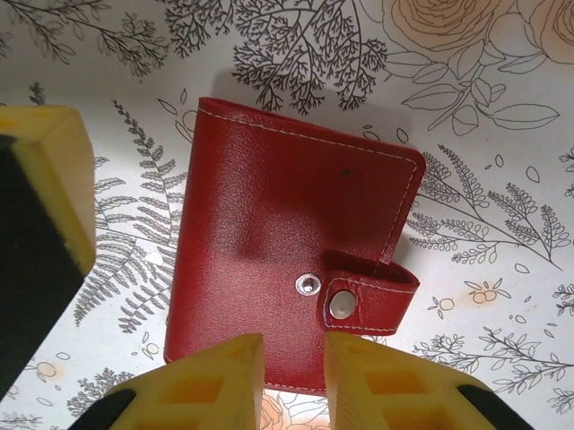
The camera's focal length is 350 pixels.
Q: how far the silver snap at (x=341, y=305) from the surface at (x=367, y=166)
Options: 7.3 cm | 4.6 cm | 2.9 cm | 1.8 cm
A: 4.6 cm
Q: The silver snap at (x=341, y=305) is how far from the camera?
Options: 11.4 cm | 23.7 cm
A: 11.4 cm
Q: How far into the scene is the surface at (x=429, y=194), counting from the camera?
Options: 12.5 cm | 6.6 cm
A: 12.5 cm
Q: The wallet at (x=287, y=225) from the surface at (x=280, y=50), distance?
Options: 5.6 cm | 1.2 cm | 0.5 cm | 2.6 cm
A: 5.6 cm
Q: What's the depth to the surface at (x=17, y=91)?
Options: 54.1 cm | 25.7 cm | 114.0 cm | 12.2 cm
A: 12.2 cm
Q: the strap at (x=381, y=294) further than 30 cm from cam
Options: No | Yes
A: No
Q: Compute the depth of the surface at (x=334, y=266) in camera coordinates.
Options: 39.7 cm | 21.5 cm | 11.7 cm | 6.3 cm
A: 11.7 cm
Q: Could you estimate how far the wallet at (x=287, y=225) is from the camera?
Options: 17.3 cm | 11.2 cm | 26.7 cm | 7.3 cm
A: 11.2 cm
